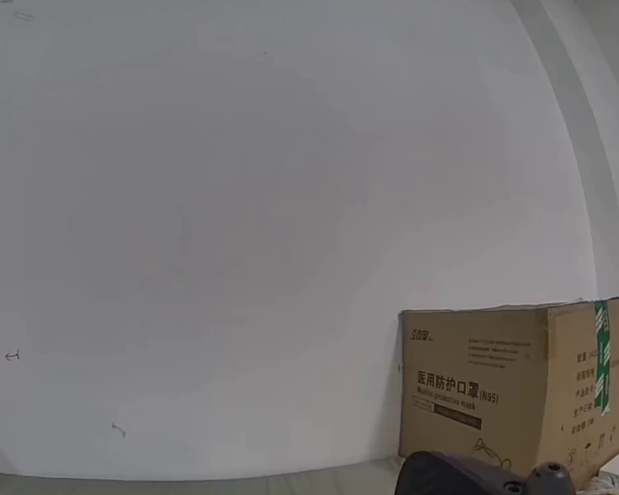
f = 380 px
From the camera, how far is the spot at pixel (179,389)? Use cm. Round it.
100
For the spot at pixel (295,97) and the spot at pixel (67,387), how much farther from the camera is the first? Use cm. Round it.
43
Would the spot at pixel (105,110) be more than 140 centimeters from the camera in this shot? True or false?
False.
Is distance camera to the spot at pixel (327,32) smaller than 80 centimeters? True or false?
False.
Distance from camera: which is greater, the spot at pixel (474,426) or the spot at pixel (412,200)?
spot at pixel (412,200)
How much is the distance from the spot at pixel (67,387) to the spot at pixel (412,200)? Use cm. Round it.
133
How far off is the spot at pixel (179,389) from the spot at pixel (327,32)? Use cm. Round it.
146
